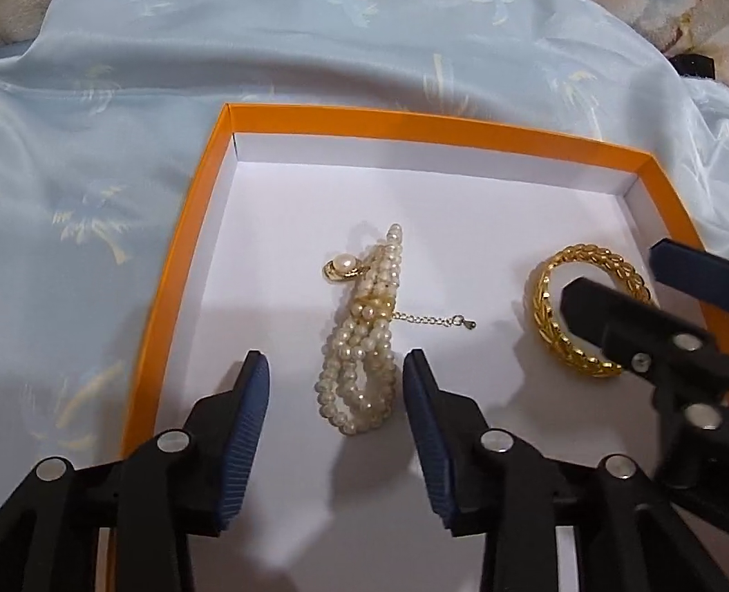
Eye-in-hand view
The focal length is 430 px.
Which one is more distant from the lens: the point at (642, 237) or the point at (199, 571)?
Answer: the point at (642, 237)
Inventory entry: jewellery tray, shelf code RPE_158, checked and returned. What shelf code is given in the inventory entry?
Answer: The shelf code is RPE_158.
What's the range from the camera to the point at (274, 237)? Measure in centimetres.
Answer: 15.8 cm
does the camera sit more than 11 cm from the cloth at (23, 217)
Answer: yep
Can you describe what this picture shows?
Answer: A black gripper is held over an open white box with an orange rim, which holds a piece of pearl jewellery and a gold bangle, on a light blue fabric.
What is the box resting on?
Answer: The box is resting on a shiny light blue fabric.
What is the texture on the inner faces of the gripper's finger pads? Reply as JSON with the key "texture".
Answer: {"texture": "ridged"}
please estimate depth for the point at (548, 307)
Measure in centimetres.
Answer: 15.0 cm
